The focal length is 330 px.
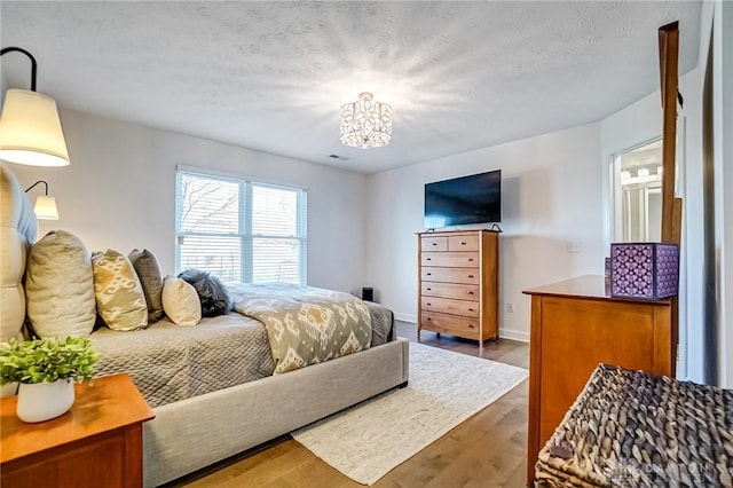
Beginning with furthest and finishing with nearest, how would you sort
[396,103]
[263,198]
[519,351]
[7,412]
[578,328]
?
[263,198], [519,351], [396,103], [578,328], [7,412]

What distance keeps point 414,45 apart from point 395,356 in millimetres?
2226

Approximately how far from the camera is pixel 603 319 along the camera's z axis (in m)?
1.39

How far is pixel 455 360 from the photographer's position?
337 cm

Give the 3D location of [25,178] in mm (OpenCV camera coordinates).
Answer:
(-3063, -592, 2982)

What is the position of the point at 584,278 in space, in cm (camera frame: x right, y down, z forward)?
(151, 24, 230)

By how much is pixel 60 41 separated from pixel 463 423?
359cm

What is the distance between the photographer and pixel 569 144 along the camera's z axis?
12.3 ft

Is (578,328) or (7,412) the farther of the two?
(578,328)

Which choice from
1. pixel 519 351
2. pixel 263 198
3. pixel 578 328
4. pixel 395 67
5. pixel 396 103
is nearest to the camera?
pixel 578 328

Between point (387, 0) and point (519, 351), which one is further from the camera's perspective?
point (519, 351)

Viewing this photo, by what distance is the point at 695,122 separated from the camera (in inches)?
84.0

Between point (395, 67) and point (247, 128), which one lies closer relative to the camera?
point (395, 67)

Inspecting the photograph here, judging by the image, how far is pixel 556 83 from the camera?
268 centimetres

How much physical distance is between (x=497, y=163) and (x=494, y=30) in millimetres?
2508

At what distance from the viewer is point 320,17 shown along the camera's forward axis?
6.28 ft

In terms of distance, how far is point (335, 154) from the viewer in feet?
15.4

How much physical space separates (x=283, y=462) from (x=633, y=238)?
3.81 m

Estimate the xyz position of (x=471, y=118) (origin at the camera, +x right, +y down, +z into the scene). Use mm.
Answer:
(1077, -1289, 3410)

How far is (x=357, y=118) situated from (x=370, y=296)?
3631 millimetres

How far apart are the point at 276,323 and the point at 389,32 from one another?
1903mm

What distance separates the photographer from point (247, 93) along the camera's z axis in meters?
2.84

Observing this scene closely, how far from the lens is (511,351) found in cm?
370
